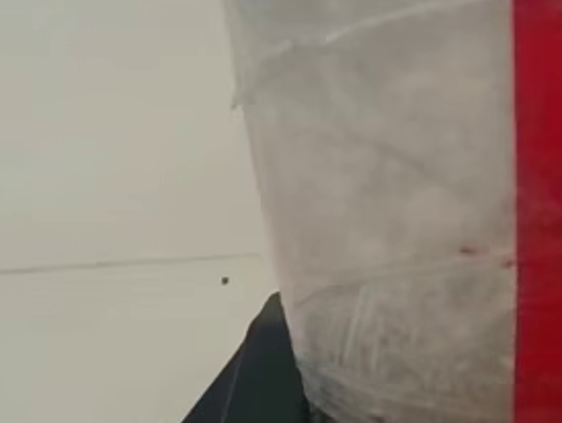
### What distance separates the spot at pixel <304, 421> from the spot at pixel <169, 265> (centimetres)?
roughly 16.5 cm

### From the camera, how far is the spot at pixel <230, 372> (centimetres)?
Roughly 6.9 cm from the viewpoint.

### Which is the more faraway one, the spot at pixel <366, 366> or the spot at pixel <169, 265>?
Probably the spot at pixel <169, 265>.

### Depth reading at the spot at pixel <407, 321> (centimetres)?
6.0 cm, roughly.

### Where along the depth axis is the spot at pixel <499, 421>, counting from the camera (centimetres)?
Close to 5.8 cm.

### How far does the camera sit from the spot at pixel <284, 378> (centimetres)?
That's 6.7 cm.

